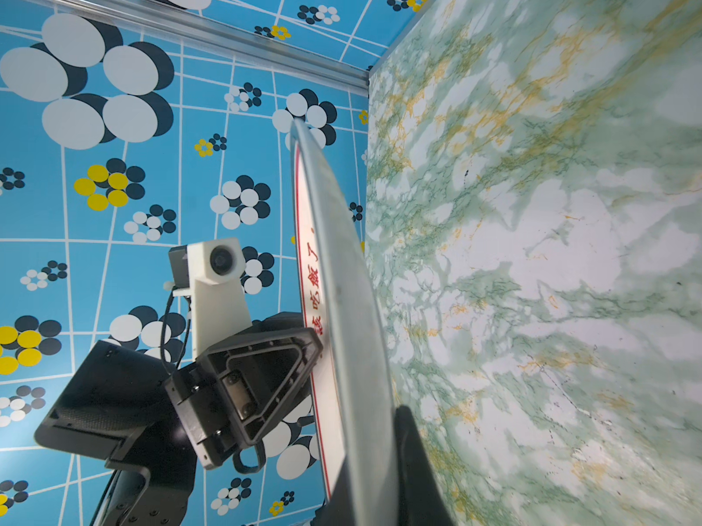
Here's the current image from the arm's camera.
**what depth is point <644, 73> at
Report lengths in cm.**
19.1 cm.

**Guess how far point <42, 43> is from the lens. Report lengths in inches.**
19.5 in.

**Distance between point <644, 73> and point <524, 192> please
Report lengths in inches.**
4.4 in.

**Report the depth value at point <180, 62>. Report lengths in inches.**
21.8 in.

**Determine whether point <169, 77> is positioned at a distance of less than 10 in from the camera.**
No.

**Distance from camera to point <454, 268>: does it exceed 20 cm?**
Yes.

